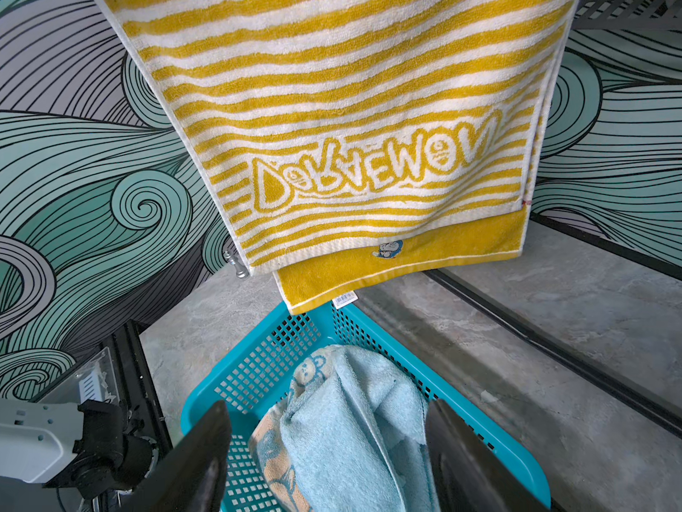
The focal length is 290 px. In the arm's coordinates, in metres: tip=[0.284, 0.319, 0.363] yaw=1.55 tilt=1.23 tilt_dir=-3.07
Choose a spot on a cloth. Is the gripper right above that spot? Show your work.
Cloth: pixel (353, 116)
Going straight down, the gripper lands at: (390, 500)
Offset right in the picture ≈ 0.022 m, ignoring height (the point only appears left of the landing spot because of the viewpoint)
Offset up in the picture ≈ 0.230 m
Picture right, in the arm's axes = (cos(yaw), sin(yaw)) = (cos(1.55), sin(1.55)) = (0.021, 1.000)
Picture up, in the arm's axes = (-sin(yaw), cos(yaw)) = (-1.000, 0.021)
Move = offset right · picture right + offset up · picture up = 0.022 · (0.021, 1.000) + 0.230 · (-1.000, 0.021) = (-0.230, 0.027) m
Goal = tip + move = (0.284, 0.319) + (-0.230, 0.027) = (0.054, 0.346) m
Distance to move = √((-0.230)² + 0.027²) = 0.232 m
Lined up (within 0.02 m)? 0.232 ≥ 0.02, so no
